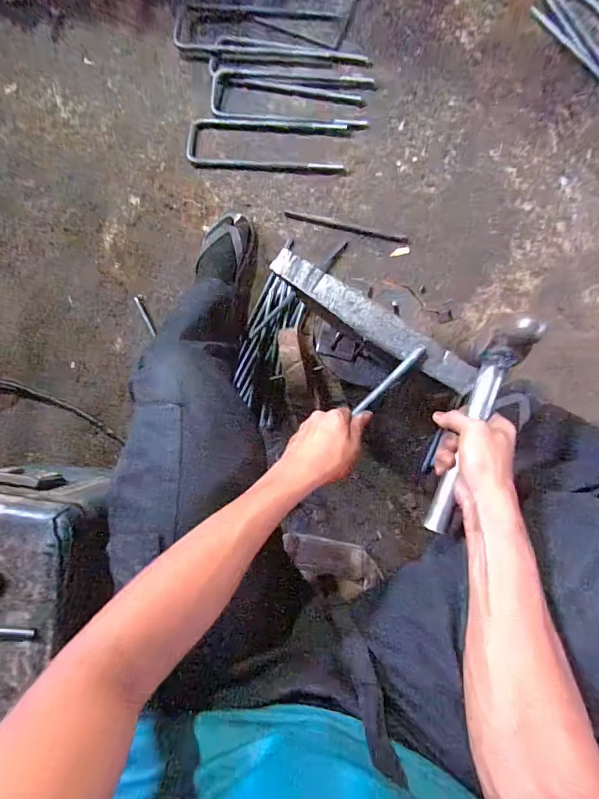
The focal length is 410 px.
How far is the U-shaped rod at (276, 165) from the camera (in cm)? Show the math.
Endpoints: (185, 155), (342, 164)
Physical size ~ 36.5 cm
Size in pixels = sqrt((342 - 185)**2 + (164 - 155)**2) = 157 px
Depth = focal length * physical size / size in pixels = 410 * 36.5 / 157 = 95.3 cm
